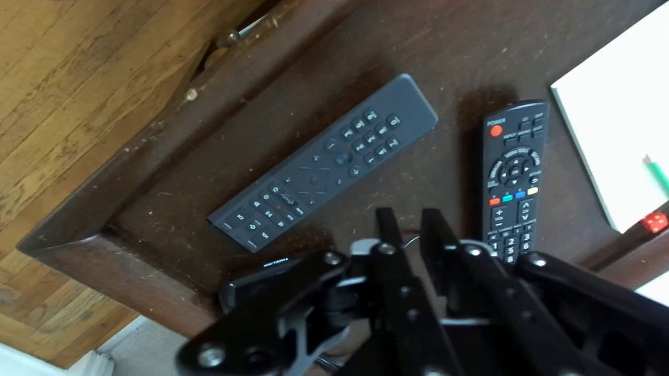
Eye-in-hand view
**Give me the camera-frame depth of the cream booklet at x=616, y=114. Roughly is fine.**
301 mm

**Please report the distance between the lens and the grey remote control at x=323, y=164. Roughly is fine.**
260 mm

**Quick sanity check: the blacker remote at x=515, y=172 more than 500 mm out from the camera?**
no

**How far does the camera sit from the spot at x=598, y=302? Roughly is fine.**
100 mm

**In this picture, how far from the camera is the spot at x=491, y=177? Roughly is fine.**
286 mm

